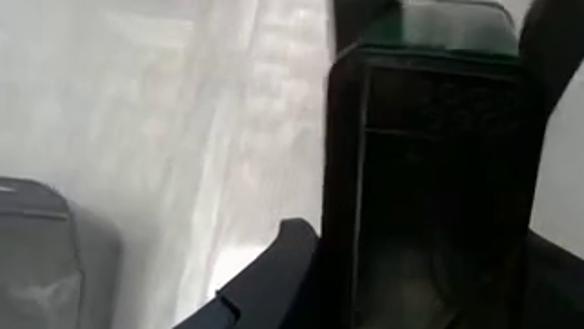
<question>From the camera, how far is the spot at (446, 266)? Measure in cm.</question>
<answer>It's roughly 8.3cm from the lens.</answer>
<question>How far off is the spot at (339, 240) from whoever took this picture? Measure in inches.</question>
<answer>Depth: 3.4in.</answer>
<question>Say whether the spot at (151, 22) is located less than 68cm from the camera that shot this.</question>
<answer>yes</answer>
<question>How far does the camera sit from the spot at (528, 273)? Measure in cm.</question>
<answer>About 8.1cm from the camera.</answer>
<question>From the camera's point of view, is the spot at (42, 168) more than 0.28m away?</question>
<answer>yes</answer>
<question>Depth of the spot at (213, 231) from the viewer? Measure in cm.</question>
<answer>It's 34.8cm away.</answer>
